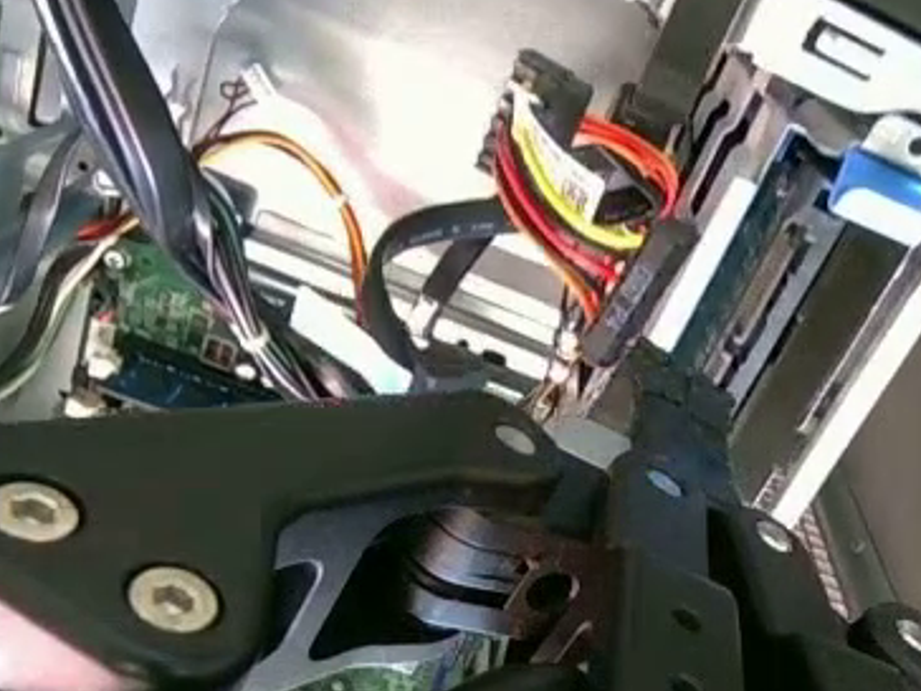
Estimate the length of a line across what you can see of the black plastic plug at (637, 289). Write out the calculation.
Real size ≈ 2.6 cm
Endpoints: (590, 366), (682, 218)
Size in pixels = √((682 − 590)² + (366 − 218)²) = 174 px
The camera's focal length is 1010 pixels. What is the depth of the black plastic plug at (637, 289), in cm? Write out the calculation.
Depth = focal length × real size / size in pixels = 1010 × 2.6 / 174 = 15.1 cm
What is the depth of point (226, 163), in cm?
31.9
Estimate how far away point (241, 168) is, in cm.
32.0
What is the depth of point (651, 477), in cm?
12.8
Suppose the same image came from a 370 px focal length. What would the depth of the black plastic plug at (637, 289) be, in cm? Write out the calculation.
Depth = focal length × real size / size in pixels = 370 × 2.6 / 174 = 5.5 cm
